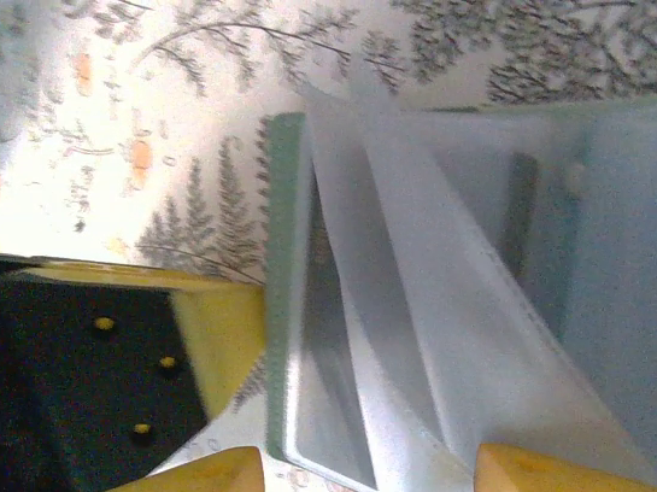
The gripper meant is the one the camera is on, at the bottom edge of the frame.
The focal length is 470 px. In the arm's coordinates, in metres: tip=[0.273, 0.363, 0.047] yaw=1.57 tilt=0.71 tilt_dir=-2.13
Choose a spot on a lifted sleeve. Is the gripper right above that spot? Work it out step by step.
Lifted sleeve: at (397, 326)
Where the gripper would land: (408, 442)
Error right in the picture ≈ -0.004 m
Error up in the picture ≈ 0.026 m
Picture right, in the arm's axes = (cos(yaw), sin(yaw)) = (cos(1.57), sin(1.57)) = (0.001, 1.000)
Picture up, in the arm's axes = (-sin(yaw), cos(yaw)) = (-1.000, 0.001)
Move = error right × picture right + error up × picture up = -0.004 × (0.001, 1.000) + 0.026 × (-1.000, 0.001) = (-0.026, -0.004) m
Target = tip + move = (0.273, 0.363) + (-0.026, -0.004) = (0.247, 0.359) m
Distance to move = √((-0.026)² + (-0.004)²) = 0.026 m
Lined up (within 0.02 m)? 0.026 ≥ 0.02, so no
